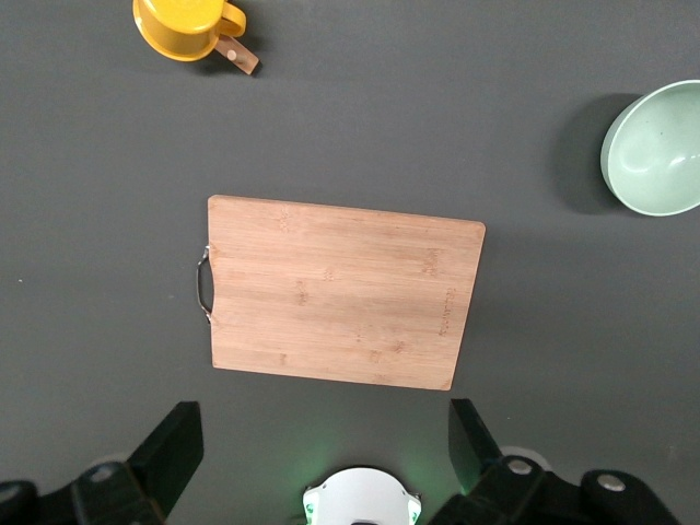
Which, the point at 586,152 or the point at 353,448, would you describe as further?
the point at 353,448

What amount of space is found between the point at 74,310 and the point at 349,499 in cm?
46.9

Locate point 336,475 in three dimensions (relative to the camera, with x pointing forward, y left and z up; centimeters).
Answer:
(65.2, 2.6, -32.2)

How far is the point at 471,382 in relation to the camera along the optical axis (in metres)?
0.592

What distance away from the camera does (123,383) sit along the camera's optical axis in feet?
1.991

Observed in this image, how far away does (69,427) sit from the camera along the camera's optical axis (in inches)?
25.06

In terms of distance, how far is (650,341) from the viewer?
1.851ft

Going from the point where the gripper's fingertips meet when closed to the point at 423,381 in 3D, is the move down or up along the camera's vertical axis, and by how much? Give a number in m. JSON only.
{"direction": "down", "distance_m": 0.094}

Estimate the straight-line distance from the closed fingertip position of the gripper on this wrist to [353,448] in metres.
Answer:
0.520

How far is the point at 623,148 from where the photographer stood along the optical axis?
1.550ft

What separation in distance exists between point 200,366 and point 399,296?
0.975 ft

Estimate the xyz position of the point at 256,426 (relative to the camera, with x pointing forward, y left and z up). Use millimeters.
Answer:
(628, 144, -236)

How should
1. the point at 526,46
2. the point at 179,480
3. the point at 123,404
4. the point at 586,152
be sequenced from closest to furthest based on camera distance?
the point at 179,480
the point at 526,46
the point at 586,152
the point at 123,404

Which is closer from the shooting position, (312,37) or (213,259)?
(312,37)

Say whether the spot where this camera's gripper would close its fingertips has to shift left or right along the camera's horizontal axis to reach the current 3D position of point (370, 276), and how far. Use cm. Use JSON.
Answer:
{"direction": "right", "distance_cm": 3.1}

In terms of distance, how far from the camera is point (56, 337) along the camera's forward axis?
0.582 m

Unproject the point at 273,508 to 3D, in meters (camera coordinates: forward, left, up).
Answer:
(0.686, 0.129, -0.393)

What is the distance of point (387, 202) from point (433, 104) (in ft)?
0.395

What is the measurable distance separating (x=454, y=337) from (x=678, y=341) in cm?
30.4

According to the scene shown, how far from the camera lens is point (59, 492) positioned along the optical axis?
107mm

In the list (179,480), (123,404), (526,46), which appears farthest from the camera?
(123,404)

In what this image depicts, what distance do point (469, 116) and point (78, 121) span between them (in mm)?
446

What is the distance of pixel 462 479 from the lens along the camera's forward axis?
13.2 centimetres

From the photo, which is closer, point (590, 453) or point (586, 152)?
point (586, 152)

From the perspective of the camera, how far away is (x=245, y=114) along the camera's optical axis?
47.6cm

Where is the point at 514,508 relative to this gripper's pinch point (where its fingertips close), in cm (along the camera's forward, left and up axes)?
(-7.8, -4.4, 1.3)

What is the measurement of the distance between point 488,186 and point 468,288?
0.126 meters
